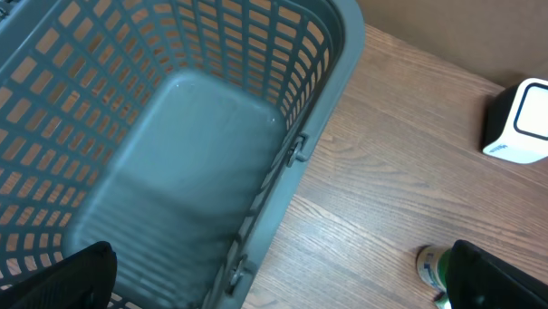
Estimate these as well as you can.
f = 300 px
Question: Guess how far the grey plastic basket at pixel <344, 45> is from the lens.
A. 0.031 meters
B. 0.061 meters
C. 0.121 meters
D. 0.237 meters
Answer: D. 0.237 meters

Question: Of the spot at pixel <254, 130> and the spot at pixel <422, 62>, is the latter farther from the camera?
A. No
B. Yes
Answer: B. Yes

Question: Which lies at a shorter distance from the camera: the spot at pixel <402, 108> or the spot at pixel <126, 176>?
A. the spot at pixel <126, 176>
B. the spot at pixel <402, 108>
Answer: A. the spot at pixel <126, 176>

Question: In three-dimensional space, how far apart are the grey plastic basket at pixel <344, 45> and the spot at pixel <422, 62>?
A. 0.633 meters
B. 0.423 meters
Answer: B. 0.423 meters

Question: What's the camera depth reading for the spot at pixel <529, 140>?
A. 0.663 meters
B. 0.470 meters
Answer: B. 0.470 meters

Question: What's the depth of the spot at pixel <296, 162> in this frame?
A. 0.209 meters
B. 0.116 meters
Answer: A. 0.209 meters

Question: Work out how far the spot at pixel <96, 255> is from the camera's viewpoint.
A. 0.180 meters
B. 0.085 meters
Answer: B. 0.085 meters

